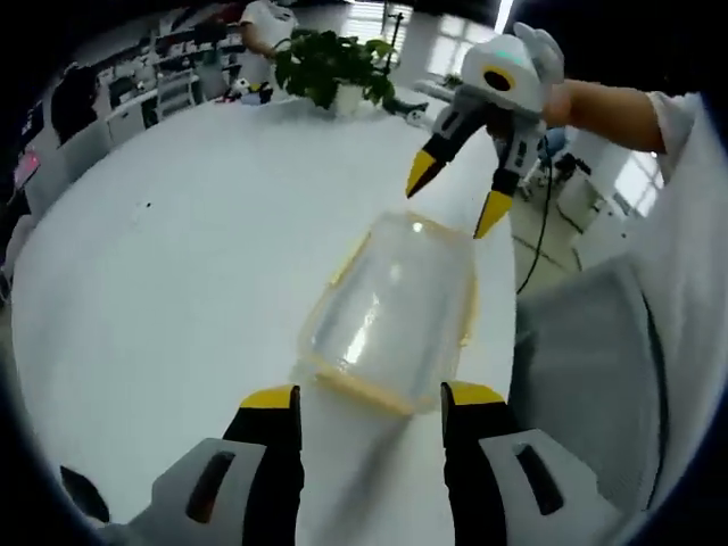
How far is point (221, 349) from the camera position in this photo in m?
0.187

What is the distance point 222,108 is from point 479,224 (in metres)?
0.925

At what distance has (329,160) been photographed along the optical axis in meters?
0.422

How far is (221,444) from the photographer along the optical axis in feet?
0.167

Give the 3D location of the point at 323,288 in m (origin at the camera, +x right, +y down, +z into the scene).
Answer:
(-0.049, 0.015, 0.253)

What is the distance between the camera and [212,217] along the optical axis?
27.8 cm

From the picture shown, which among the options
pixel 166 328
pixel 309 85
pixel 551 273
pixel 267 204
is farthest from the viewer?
pixel 551 273

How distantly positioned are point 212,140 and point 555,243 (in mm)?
3001

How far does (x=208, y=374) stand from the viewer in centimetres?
16.9

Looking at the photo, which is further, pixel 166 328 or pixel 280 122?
pixel 280 122

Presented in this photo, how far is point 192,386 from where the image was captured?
15.7 centimetres

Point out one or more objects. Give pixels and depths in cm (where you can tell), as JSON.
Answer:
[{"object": "potted plant", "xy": [336, 63]}, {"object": "clear plastic container", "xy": [393, 313]}, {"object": "white table", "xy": [171, 250], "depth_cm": 23.1}, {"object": "grey mesh chair", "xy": [580, 375]}]

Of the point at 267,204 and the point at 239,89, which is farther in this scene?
the point at 239,89

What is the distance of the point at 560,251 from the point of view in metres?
2.057

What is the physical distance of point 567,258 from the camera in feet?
6.647

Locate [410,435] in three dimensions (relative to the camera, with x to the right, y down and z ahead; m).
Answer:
(0.036, 0.144, 0.179)

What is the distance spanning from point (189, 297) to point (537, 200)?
3.753 meters

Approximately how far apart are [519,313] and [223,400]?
0.375m
